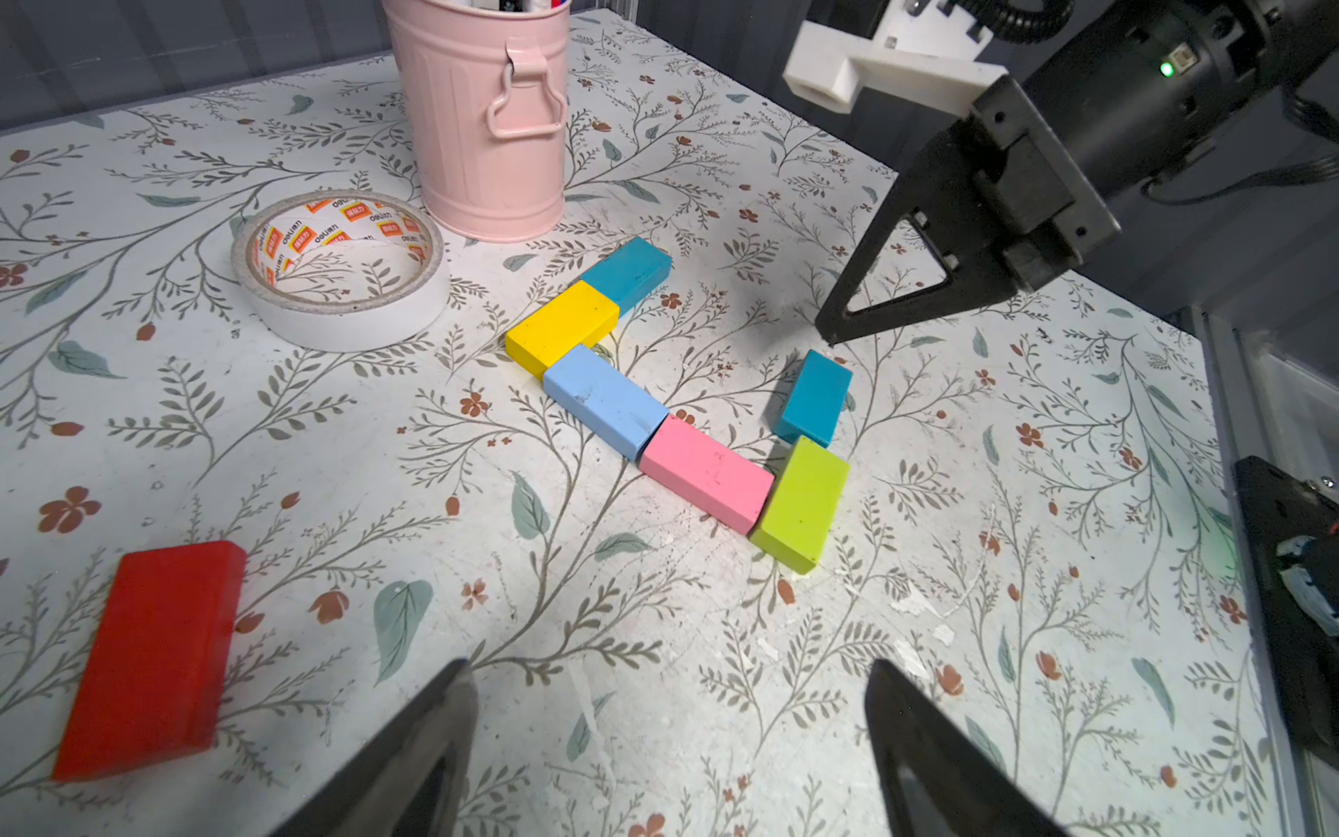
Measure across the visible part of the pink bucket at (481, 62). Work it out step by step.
True span ≈ 8.3 cm
Edges: (410, 119), (565, 123)
Apparent span = √((565 − 410)² + (123 − 119)²) = 155 px
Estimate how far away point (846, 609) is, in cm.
21.8
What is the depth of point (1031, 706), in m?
0.212
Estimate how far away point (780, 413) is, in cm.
27.4
